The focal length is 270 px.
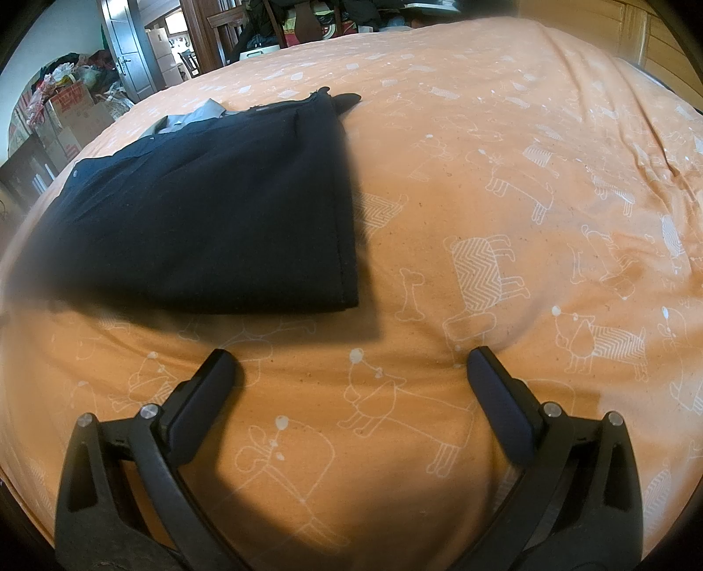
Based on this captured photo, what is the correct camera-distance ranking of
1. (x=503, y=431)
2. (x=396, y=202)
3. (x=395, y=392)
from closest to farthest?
1. (x=503, y=431)
2. (x=395, y=392)
3. (x=396, y=202)

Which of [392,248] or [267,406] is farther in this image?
[392,248]

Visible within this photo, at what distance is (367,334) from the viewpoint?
0.10m

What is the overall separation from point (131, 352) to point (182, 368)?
39 mm

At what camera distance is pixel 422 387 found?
93mm

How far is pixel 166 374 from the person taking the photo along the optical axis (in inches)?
3.76

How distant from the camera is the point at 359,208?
142 mm

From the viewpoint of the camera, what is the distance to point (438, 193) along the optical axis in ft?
0.47

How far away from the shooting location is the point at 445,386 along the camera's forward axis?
92 mm

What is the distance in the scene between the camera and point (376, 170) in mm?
161

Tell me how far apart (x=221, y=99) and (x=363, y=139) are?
0.41 m

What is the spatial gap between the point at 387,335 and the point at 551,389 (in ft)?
0.23

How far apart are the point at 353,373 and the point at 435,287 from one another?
0.158 feet

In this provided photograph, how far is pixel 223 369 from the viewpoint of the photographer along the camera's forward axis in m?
0.09

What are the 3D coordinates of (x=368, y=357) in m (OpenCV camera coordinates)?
(0.007, 0.027, 0.098)

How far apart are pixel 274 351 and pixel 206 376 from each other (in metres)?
0.03

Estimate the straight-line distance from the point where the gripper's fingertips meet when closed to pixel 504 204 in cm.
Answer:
12.0

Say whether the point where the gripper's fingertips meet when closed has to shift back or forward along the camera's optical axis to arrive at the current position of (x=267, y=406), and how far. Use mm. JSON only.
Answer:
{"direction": "back", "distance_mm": 42}

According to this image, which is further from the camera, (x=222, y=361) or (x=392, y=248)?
(x=392, y=248)

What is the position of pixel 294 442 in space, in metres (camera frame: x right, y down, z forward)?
(-0.019, 0.053, 0.080)

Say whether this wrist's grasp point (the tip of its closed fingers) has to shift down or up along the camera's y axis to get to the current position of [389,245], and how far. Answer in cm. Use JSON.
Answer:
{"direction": "up", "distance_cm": 5.5}

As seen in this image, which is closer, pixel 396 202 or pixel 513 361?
pixel 513 361

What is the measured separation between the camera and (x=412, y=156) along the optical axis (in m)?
0.17

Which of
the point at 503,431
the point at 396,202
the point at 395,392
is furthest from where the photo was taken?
the point at 396,202

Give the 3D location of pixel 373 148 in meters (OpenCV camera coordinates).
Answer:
(0.017, -0.098, 0.178)

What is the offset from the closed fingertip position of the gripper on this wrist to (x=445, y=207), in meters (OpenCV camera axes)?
(0.050, -0.078, 0.006)

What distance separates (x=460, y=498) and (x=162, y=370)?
0.13m
